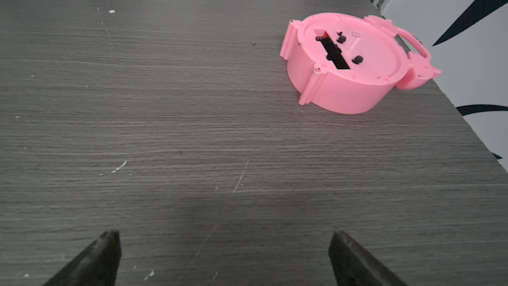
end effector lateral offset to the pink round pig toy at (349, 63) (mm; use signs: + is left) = -95
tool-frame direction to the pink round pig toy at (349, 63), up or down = up
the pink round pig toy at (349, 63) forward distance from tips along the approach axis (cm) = 12.7
